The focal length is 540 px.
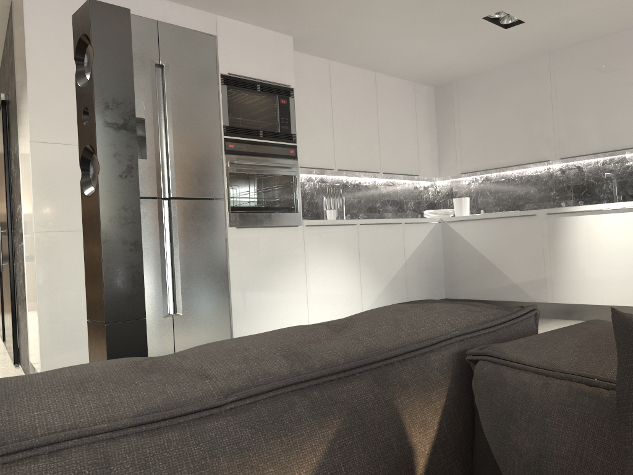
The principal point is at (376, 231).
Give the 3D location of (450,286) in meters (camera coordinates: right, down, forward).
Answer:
(0.78, 0.57, 5.67)

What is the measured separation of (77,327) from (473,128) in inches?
165

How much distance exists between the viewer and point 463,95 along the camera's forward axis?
19.4 ft

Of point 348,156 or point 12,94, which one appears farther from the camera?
point 348,156

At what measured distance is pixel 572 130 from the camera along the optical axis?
5.08 metres

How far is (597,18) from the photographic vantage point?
4.42m

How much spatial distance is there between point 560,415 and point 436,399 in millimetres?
151

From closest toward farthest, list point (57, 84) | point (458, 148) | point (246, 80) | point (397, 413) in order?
point (397, 413) < point (57, 84) < point (246, 80) < point (458, 148)

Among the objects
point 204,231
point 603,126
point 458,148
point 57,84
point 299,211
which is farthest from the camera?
point 458,148

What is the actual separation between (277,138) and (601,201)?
10.3 ft

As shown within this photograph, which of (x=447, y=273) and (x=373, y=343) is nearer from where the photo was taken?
(x=373, y=343)

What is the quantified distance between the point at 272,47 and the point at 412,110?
2011 millimetres

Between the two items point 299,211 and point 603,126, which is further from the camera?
point 603,126

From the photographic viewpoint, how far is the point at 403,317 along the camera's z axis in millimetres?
771

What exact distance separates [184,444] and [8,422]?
144mm

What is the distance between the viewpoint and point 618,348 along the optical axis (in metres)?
0.45

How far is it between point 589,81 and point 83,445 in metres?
5.24

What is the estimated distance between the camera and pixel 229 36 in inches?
158

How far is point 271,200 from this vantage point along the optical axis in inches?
166

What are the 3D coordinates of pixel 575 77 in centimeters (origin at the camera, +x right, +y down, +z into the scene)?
(185, -144, 505)

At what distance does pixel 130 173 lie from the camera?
1006 mm

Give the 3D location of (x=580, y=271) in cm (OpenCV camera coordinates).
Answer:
(177, 34, 470)

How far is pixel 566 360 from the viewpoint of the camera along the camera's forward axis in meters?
0.61
